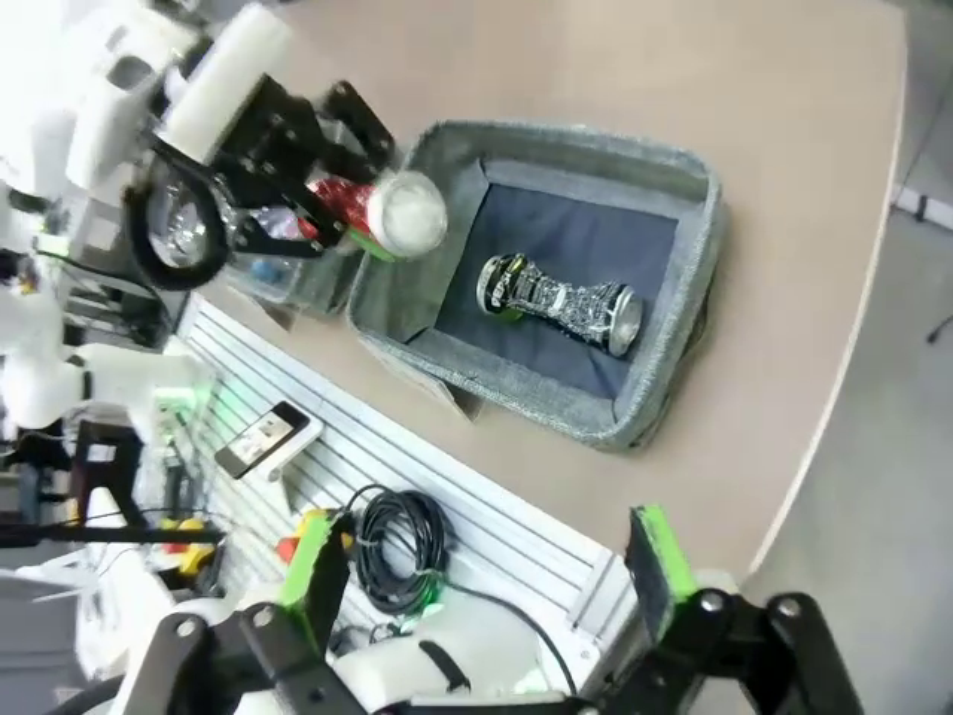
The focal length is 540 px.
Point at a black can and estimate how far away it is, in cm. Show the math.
Location: (559, 303)
Endpoints: (479, 273), (639, 327)
Size in the image = √((639 − 479)² + (327 − 273)²) = 169 px
Real size ≈ 14.0 cm
Depth = focal length × real size ÷ size in the image = 540 × 14.0 ÷ 169 = 44.7 cm
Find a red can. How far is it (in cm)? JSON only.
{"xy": [390, 209], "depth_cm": 29.9}
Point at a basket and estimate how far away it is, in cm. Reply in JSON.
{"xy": [666, 385], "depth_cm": 36.9}
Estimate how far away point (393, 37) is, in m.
0.661
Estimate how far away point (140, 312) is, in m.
2.191
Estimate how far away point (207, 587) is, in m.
0.862
